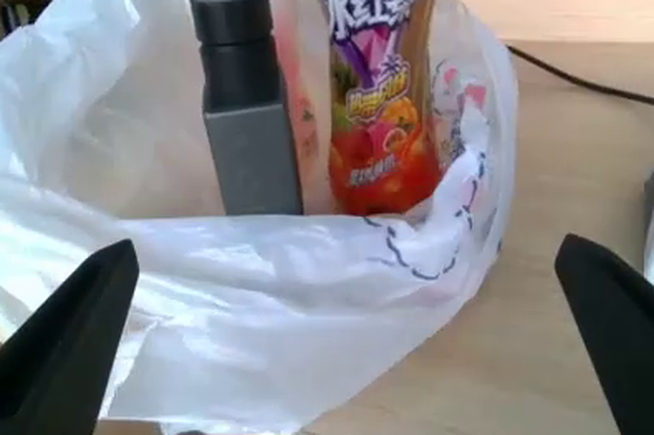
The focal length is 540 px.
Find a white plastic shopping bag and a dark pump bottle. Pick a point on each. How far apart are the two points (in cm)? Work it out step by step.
White plastic shopping bag: at (264, 295), depth ≈ 20.3 cm
Dark pump bottle: at (247, 103), depth ≈ 20.4 cm
Difference across the image ≈ 7.4 cm
Depth difference = 20.4 − 20.3 = 0.1 cm
Total distance = √(difference across the image² + depth difference²) = √(7.4² + 0.1²) = 7.4 cm
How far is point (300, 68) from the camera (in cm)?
31.1
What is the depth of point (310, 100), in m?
0.323
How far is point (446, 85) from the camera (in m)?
0.289
